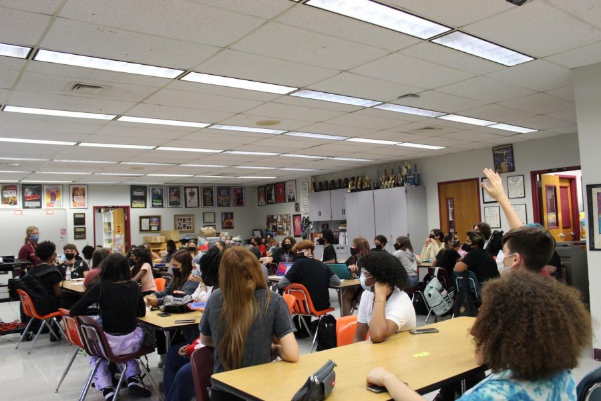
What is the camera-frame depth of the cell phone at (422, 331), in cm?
296.3
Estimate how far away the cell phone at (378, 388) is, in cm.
192.4
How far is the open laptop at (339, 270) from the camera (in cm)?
699.6
